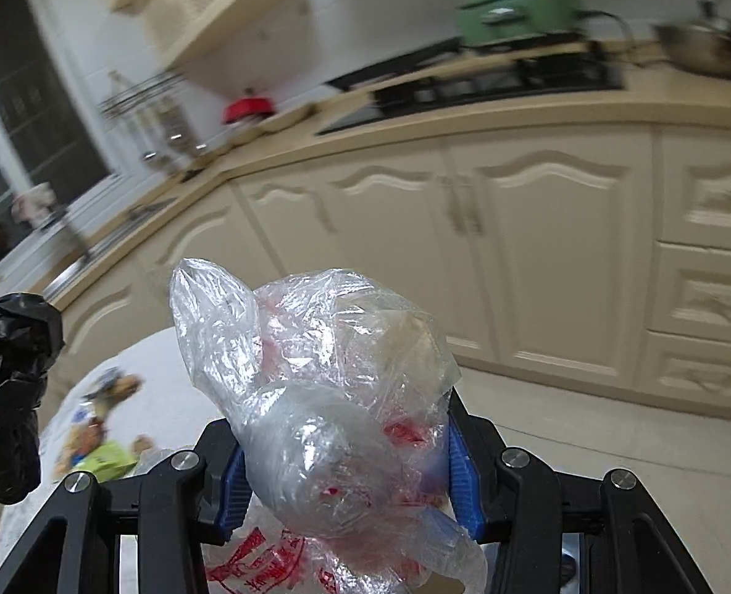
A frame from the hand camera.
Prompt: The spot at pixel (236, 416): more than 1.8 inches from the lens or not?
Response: yep

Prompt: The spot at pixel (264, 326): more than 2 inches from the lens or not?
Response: yep

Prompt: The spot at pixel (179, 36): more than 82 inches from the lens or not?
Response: nope

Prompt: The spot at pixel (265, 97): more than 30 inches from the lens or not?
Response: yep

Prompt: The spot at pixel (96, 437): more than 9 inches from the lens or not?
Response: yep

